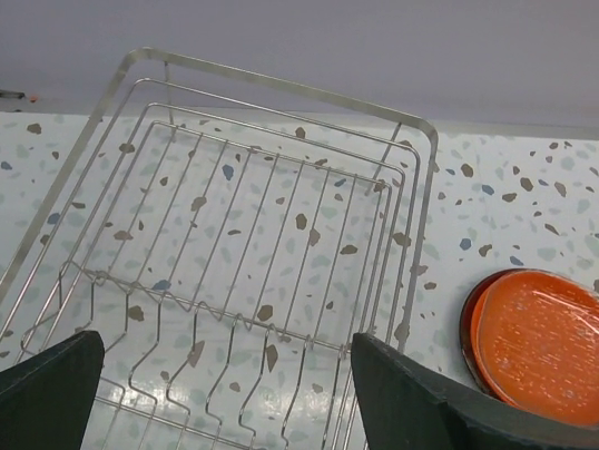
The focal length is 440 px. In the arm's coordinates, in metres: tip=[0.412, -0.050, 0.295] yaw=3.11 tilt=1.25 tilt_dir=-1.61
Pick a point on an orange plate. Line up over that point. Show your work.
Orange plate: at (536, 320)
Spot straight below the gripper: (233, 417)
Error right in the image ≈ 0.299 m
Error up in the image ≈ 0.088 m
Image right, in the arm's axes = (cos(yaw), sin(yaw)) = (cos(3.11), sin(3.11)) = (-1.000, 0.032)
Image up, in the arm's axes = (-sin(yaw), cos(yaw)) = (-0.032, -1.000)
Move = error right · image right + error up · image up = 0.299 · (-1.000, 0.032) + 0.088 · (-0.032, -1.000) = (-0.302, -0.078) m
Goal = tip + move = (0.412, -0.050) + (-0.302, -0.078) = (0.110, -0.128) m
Length of the move = √((-0.302)² + (-0.078)²) = 0.312 m
Lined up to begin with (within 0.02 m)? 0.312 ≥ 0.02, so no
